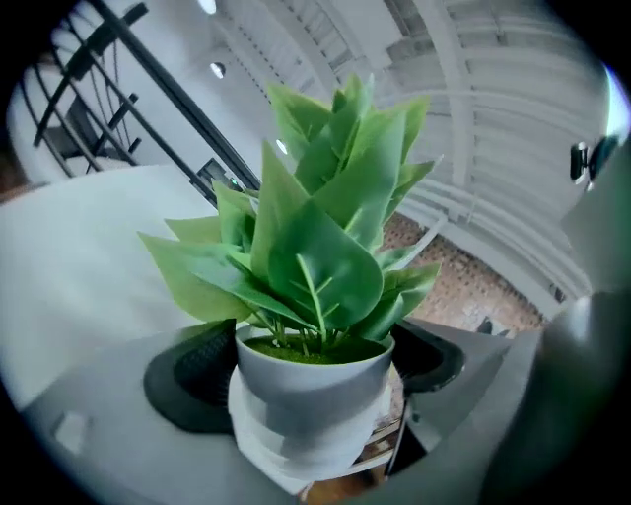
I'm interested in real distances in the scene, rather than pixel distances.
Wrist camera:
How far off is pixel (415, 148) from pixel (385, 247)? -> About 5.0 feet, straight-line.
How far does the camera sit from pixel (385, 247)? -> Roughly 6.5 feet from the viewpoint.
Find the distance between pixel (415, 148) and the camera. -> That's 5.4 feet.
